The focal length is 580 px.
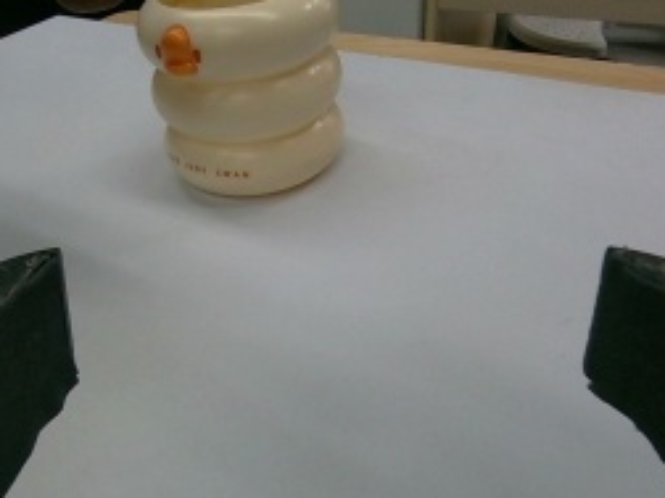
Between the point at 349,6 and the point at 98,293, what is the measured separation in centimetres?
147.9

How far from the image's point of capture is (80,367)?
22.1 centimetres

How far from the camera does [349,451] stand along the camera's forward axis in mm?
190

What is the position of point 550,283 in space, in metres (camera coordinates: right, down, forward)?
(0.090, 0.014, 0.247)

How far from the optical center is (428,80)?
415mm

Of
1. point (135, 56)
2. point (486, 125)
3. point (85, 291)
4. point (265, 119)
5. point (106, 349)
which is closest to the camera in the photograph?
point (106, 349)

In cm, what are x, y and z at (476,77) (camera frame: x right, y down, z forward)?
(10.1, -12.1, 41.2)

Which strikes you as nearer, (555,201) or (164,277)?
(164,277)

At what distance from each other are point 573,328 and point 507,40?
77.52 inches

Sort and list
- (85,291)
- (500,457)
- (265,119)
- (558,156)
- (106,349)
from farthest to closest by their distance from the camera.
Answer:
(558,156)
(265,119)
(85,291)
(106,349)
(500,457)

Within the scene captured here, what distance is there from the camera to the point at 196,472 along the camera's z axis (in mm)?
185

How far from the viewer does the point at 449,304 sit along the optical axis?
0.787 feet

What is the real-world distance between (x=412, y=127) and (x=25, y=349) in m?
0.31

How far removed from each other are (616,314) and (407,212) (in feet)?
0.66

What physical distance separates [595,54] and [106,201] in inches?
72.46

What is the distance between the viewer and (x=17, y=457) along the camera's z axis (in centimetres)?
7.3

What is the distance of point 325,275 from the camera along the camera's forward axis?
258 mm

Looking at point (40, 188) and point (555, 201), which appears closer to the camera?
point (555, 201)

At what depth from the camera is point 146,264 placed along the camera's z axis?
26.9cm

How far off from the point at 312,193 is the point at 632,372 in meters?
0.23

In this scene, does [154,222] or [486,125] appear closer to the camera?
[154,222]

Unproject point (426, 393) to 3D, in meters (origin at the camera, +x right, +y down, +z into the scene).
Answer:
(0.032, 0.051, 0.206)

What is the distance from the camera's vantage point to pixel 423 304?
0.24m
